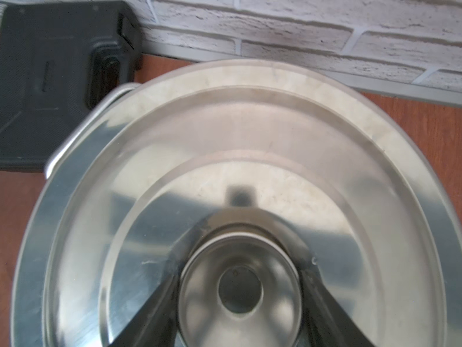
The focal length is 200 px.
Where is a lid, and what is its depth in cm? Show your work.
Location: (259, 164)
Opposite edges: (36, 205), (451, 205)
Size in pixels = 451 - 36 = 415 px
Actual size ~ 22.0 cm
Distance from the camera = focal length * actual size / size in pixels = 200 * 22.0 / 415 = 10.6 cm
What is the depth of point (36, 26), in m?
0.275
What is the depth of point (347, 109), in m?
0.107
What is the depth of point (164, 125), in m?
0.113
